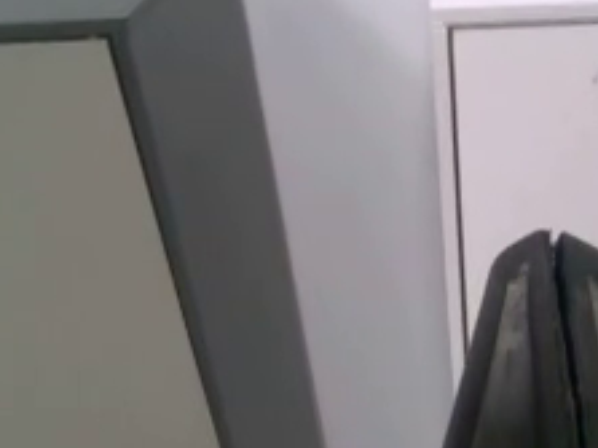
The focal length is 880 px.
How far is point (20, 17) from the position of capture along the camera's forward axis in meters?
0.505

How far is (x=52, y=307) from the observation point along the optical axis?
59.2cm

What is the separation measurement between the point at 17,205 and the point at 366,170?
33.0 cm

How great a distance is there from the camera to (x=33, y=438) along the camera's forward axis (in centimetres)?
66.0

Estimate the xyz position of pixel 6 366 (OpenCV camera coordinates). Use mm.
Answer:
(-188, 96, 626)

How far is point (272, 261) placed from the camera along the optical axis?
77.6 centimetres

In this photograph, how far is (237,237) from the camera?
674mm

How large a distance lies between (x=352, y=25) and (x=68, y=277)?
1.011 feet

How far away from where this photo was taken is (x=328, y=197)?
32.34 inches

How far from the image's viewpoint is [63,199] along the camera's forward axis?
54.9 cm

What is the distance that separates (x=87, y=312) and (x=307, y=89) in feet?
0.928

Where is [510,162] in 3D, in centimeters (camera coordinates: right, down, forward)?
(11.8, -3.5, 49.4)

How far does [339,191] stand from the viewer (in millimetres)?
818

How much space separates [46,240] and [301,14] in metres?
0.289

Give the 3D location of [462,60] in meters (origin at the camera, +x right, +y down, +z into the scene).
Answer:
(0.085, -0.085, 0.469)

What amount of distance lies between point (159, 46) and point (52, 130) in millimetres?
74

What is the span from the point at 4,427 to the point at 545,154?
0.421 metres

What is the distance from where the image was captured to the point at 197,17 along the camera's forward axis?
23.91 inches
